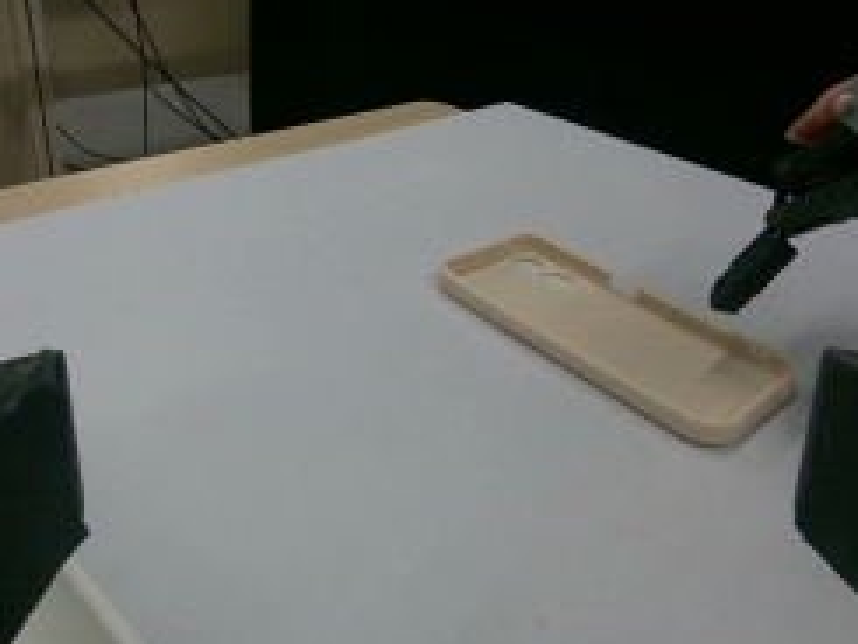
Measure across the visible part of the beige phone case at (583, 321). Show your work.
Physical size ≈ 17.3 cm
Edges: (458, 259), (771, 416)
Size in pixels = √((771 − 458)² + (416 − 259)²) = 350 px
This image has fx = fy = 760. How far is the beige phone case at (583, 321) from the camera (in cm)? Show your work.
Distance from the camera = focal length × physical size ÷ size in pixels = 760 × 17.3 ÷ 350 = 37.6 cm
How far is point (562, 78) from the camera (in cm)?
119.0
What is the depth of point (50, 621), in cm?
14.1
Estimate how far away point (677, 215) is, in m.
0.518
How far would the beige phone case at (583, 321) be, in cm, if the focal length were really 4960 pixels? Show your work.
Distance from the camera = focal length × physical size ÷ size in pixels = 4960 × 17.3 ÷ 350 = 245.2 cm
